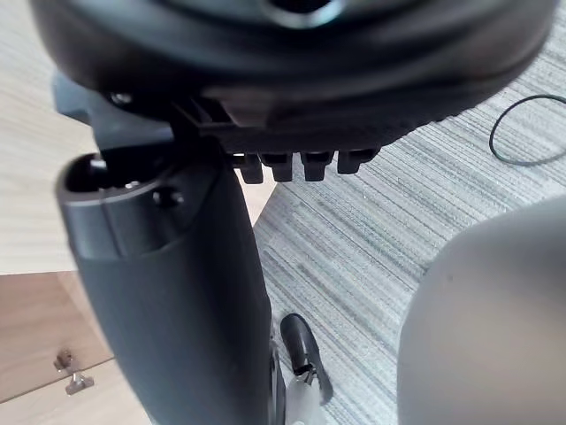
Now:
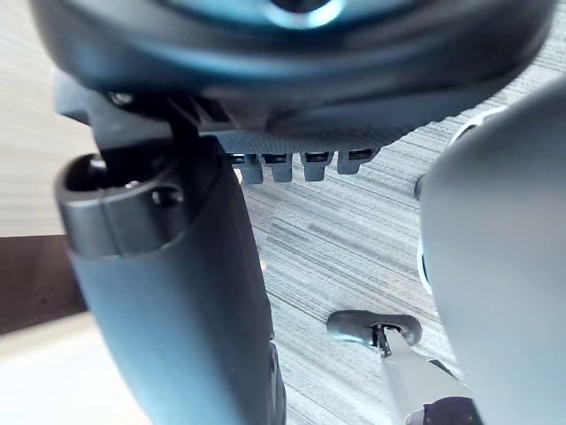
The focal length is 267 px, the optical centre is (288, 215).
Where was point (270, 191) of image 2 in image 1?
[271, 220]
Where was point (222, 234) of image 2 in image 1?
on the gripper
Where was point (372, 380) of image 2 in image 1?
out of view
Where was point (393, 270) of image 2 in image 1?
[365, 335]
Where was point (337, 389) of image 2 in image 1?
out of view
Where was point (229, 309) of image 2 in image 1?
on the gripper
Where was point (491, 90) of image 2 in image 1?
on the gripper
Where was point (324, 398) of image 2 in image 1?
out of view
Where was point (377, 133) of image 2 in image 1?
on the gripper
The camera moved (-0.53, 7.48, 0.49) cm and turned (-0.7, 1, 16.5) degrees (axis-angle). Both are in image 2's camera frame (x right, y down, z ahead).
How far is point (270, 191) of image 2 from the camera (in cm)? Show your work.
Match in image 1: (271, 220)
Lens distortion: small
Corrected for the turn = (271, 220) rotated by (0.7, -1, -16.5) degrees = (268, 222)
Shift in y = 222 - 191 = 31 px
Pixels from centre = 222 - 215 = 7 px
Depth = (focal length * move down - pixels from centre * move ahead) / shift = (267 * 7.48 - 7 * 0.49) / 31 = (1997.16 - 3.43) / 31 = 1993.73 / 31 = 64.3 cm
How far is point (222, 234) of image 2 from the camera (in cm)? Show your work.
Match in image 1: it moves with the camera, so can't triangulate
Depth ≈ 6.3 cm
